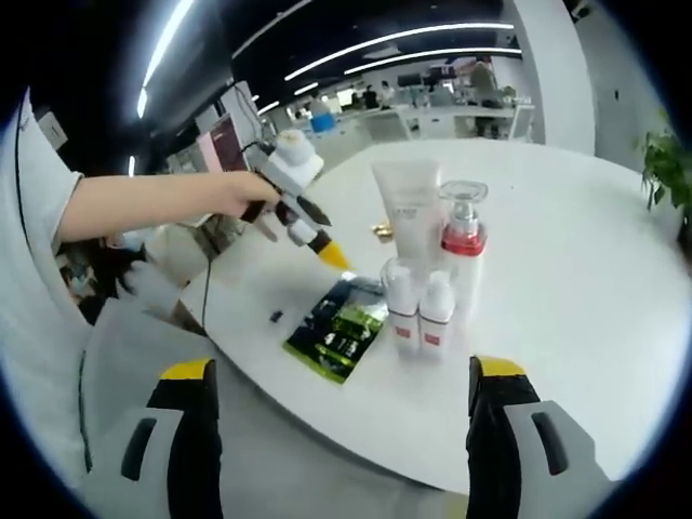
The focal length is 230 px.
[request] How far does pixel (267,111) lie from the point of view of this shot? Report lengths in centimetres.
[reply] About 405.2 centimetres.
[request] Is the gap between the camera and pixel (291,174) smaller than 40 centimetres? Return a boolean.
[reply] True
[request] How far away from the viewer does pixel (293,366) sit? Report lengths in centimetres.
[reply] About 27.0 centimetres.
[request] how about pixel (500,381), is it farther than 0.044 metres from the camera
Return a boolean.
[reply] True
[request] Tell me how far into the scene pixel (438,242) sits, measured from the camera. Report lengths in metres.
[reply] About 0.190 metres.
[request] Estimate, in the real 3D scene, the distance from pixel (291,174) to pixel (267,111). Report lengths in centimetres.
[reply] About 516.1 centimetres.
